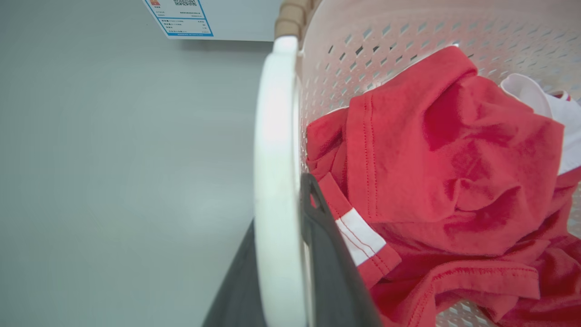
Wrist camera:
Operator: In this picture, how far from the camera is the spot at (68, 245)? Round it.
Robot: 0.21 metres
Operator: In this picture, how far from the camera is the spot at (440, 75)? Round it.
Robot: 0.15 metres
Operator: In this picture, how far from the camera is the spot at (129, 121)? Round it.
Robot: 0.24 metres
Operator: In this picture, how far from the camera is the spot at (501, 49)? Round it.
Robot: 0.16 metres
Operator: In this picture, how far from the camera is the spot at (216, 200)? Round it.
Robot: 0.23 metres
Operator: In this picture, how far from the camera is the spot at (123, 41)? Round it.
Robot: 0.26 metres
